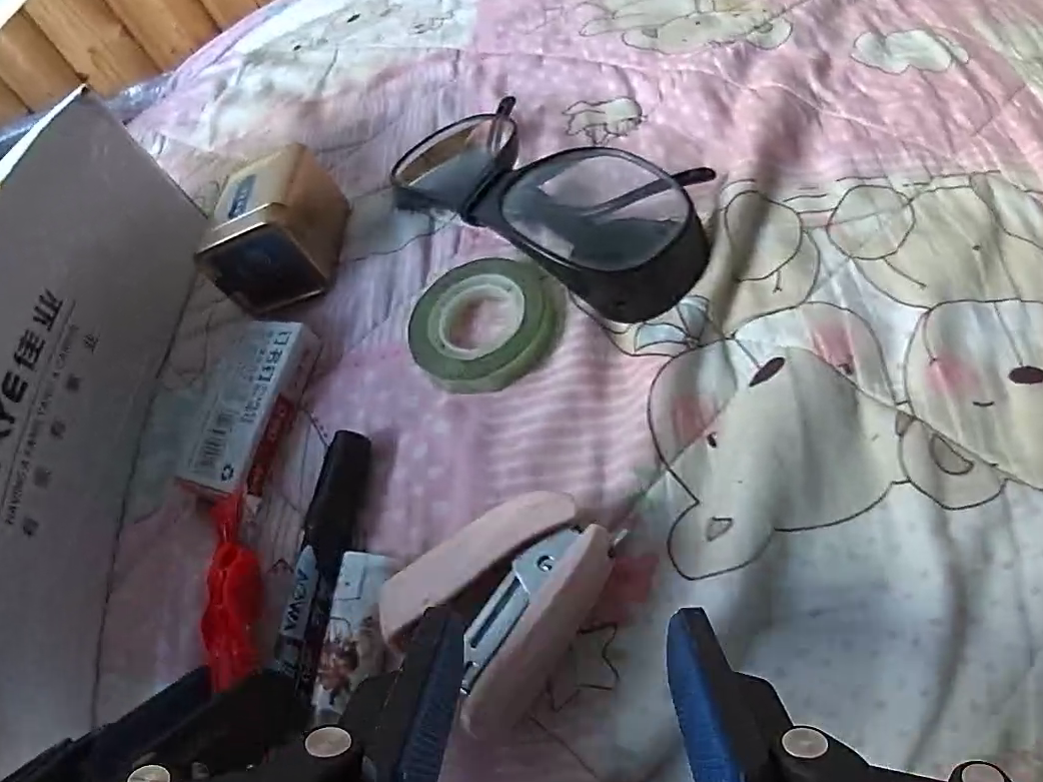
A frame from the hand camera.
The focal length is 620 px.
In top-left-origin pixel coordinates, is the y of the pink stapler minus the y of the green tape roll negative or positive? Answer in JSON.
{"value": "positive"}

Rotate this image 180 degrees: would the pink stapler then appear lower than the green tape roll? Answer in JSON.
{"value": "no"}

